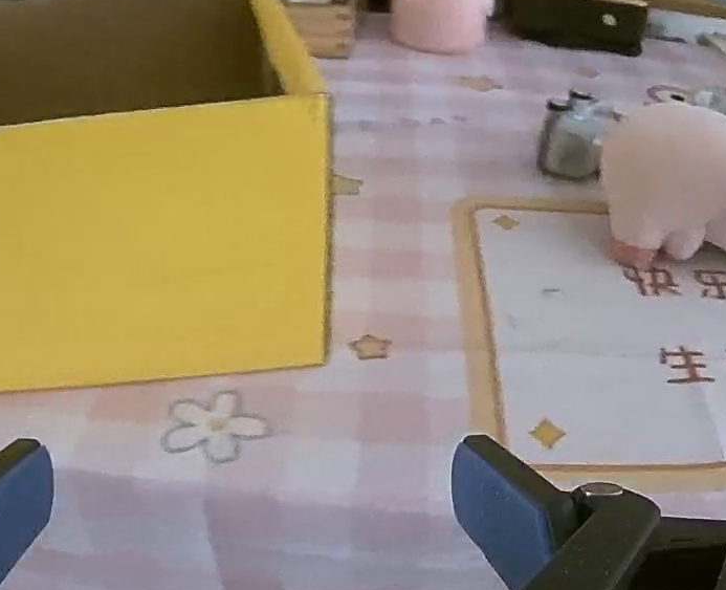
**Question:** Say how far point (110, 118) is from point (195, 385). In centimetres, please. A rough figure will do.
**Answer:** 12 cm

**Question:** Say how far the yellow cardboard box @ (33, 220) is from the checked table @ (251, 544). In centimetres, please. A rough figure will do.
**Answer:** 14 cm

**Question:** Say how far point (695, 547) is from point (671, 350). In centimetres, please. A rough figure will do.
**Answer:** 27 cm

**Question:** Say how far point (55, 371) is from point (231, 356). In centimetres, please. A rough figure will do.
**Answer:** 7 cm

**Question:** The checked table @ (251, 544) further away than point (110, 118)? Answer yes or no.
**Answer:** Yes

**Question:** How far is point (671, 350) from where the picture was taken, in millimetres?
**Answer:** 338 mm

